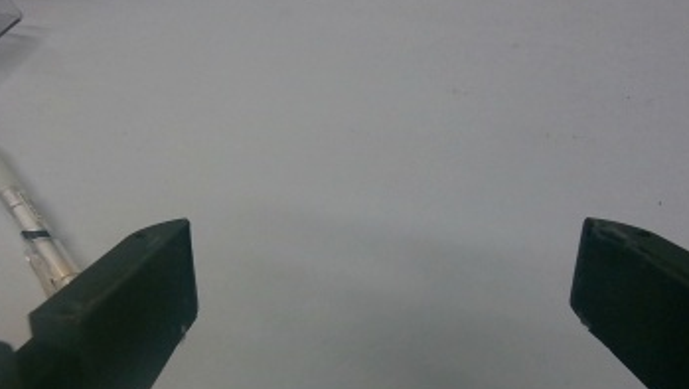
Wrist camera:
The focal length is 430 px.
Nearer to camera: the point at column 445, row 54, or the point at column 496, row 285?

point at column 496, row 285

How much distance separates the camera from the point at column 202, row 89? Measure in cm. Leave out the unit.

24.6

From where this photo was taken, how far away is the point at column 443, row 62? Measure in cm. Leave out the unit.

24.4

